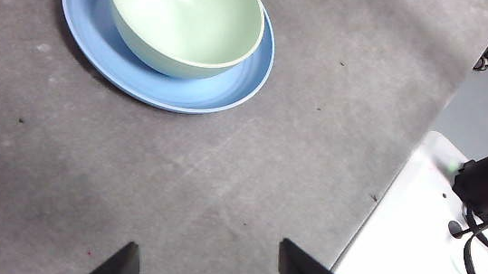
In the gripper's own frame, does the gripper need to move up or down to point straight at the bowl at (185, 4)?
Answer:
up
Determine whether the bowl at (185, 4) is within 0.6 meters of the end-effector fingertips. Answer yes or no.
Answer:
yes
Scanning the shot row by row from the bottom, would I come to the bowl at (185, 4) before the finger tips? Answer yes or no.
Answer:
no
